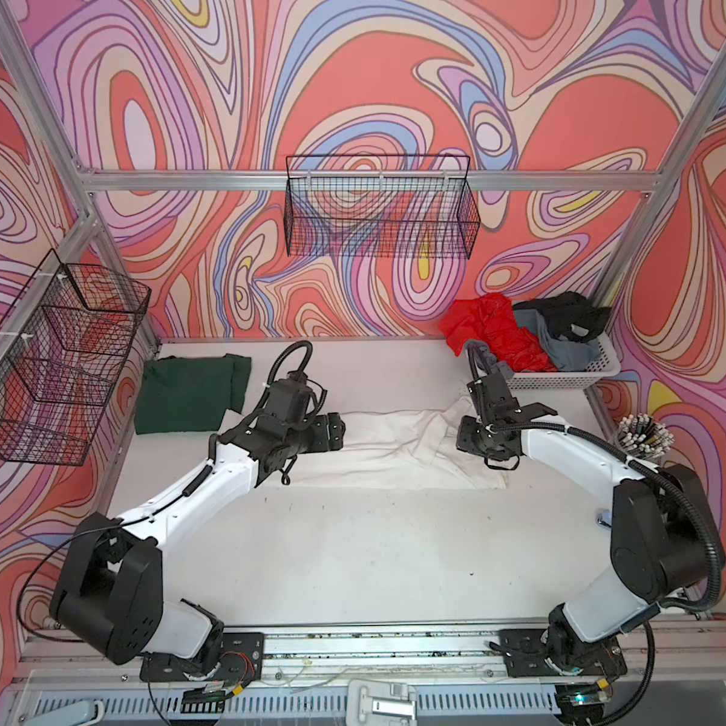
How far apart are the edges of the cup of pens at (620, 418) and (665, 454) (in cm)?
9.3
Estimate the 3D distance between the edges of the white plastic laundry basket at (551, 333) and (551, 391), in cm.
14.4
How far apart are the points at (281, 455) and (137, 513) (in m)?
0.216
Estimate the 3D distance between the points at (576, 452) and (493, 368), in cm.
48.9
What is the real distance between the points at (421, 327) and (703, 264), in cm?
63.3
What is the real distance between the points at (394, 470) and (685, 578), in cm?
56.2
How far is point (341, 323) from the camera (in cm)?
125.8
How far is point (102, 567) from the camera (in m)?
0.470
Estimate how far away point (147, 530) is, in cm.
45.6
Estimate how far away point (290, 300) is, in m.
1.197
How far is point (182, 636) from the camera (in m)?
0.586
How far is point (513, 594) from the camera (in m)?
0.825
